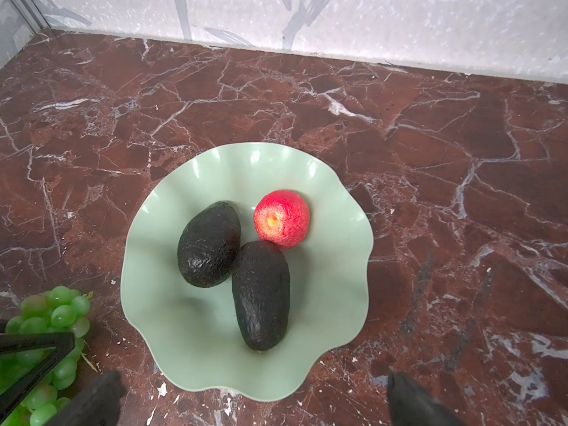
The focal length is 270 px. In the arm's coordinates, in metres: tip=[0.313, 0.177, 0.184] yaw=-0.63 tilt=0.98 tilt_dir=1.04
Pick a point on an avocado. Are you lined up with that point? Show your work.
Avocado: at (261, 270)
Where the gripper would land if it went straight down: (271, 385)
Offset right in the image ≈ -0.005 m
Offset up in the image ≈ 0.083 m
Image right, in the arm's axes = (cos(yaw), sin(yaw)) = (cos(-0.63), sin(-0.63)) = (0.808, -0.589)
Image up, in the arm's axes = (-sin(yaw), cos(yaw)) = (0.589, 0.808)
Move = offset right * image right + offset up * image up = -0.005 * (0.808, -0.589) + 0.083 * (0.589, 0.808) = (0.045, 0.070) m
Goal = tip + move = (0.313, 0.177) + (0.045, 0.070) = (0.358, 0.247) m
Distance to move = sqrt(0.045^2 + 0.070^2) = 0.083 m
Lined up (within 0.02 m)? 0.083 >= 0.02, so no
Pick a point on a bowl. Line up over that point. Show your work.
Bowl: at (182, 316)
Where the gripper would land if it went straight down: (271, 385)
Offset right in the image ≈ -0.084 m
Offset up in the image ≈ 0.055 m
Image right, in the arm's axes = (cos(yaw), sin(yaw)) = (cos(-0.63), sin(-0.63)) = (0.808, -0.589)
Image up, in the arm's axes = (-sin(yaw), cos(yaw)) = (0.589, 0.808)
Move = offset right * image right + offset up * image up = -0.084 * (0.808, -0.589) + 0.055 * (0.589, 0.808) = (-0.035, 0.094) m
Goal = tip + move = (0.313, 0.177) + (-0.035, 0.094) = (0.278, 0.271) m
Distance to move = sqrt((-0.035)^2 + 0.094^2) = 0.100 m
Lined up already (within 0.02 m)? 0.100 >= 0.02, so no
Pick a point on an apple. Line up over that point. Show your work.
Apple: at (282, 214)
Where the gripper would land if it went straight down: (271, 385)
Offset right in the image ≈ 0.017 m
Offset up in the image ≈ 0.134 m
Image right, in the arm's axes = (cos(yaw), sin(yaw)) = (cos(-0.63), sin(-0.63)) = (0.808, -0.589)
Image up, in the arm's axes = (-sin(yaw), cos(yaw)) = (0.589, 0.808)
Move = offset right * image right + offset up * image up = 0.017 * (0.808, -0.589) + 0.134 * (0.589, 0.808) = (0.093, 0.098) m
Goal = tip + move = (0.313, 0.177) + (0.093, 0.098) = (0.406, 0.275) m
Distance to move = sqrt(0.093^2 + 0.098^2) = 0.135 m
Lined up already (within 0.02 m)? 0.135 >= 0.02, so no
